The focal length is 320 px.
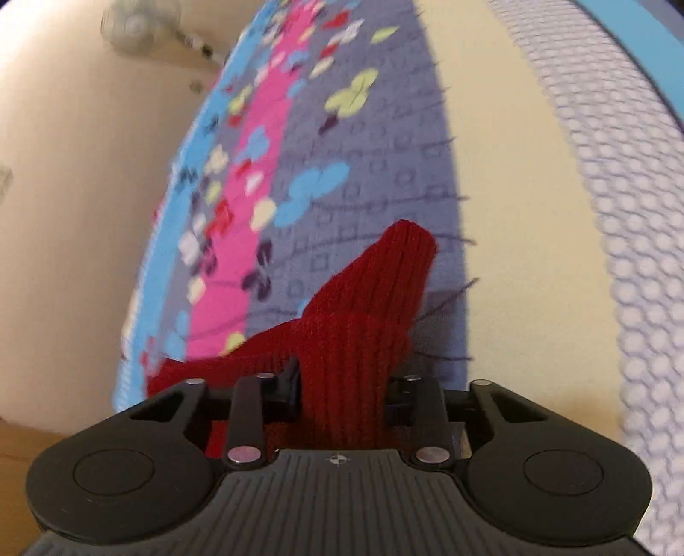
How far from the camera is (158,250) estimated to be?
508 millimetres

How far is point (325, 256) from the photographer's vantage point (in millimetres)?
277

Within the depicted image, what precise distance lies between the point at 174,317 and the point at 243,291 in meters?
0.155

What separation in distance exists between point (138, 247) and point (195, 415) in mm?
1449

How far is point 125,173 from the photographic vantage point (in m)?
1.170

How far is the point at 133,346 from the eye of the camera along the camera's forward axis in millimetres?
472

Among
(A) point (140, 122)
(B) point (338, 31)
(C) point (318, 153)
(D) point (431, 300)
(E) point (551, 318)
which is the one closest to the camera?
(E) point (551, 318)

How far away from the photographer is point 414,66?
0.290 metres

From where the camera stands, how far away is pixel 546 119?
0.615 feet

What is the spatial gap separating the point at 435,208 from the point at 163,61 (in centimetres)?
191.3

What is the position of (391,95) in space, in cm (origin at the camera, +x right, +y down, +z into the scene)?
(5.5, -20.2, 29.3)

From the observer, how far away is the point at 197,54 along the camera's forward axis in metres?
1.356

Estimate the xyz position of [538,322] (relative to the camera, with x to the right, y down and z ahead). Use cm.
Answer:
(11.7, 2.1, 16.2)

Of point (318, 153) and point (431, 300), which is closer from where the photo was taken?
point (431, 300)

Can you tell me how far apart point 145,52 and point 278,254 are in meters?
1.750

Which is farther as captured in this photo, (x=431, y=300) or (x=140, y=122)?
(x=140, y=122)

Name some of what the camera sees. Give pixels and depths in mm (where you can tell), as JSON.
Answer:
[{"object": "blanket", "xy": [367, 180], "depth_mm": 275}, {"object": "red garment", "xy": [376, 291]}, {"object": "fan", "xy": [132, 25]}, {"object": "white mesh band", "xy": [606, 213]}]

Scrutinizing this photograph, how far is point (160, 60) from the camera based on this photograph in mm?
1248
